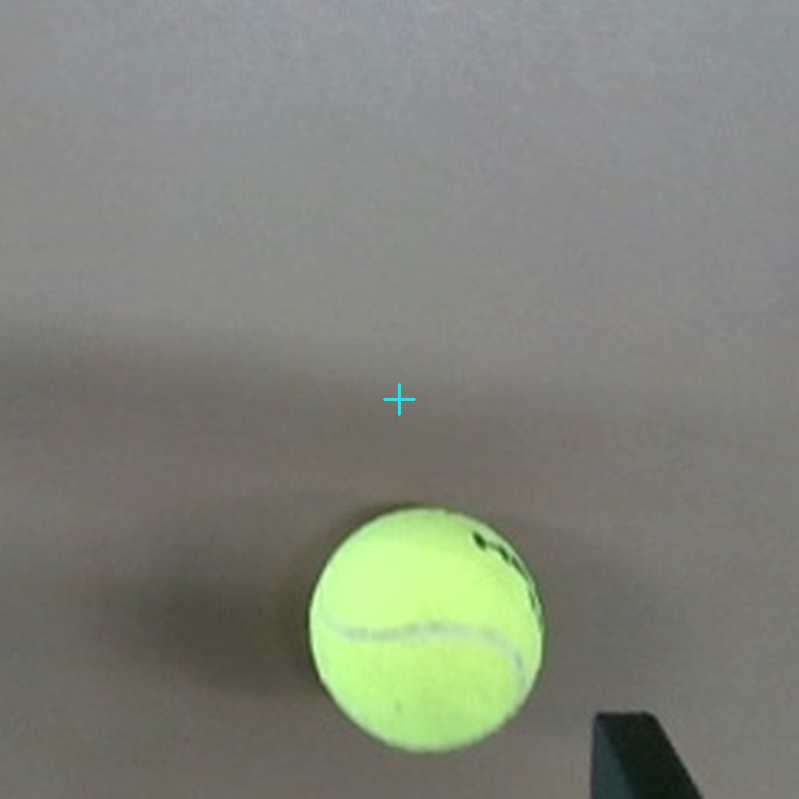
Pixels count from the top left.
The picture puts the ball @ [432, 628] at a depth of 34.0 cm.
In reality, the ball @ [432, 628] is 6.7 cm wide.
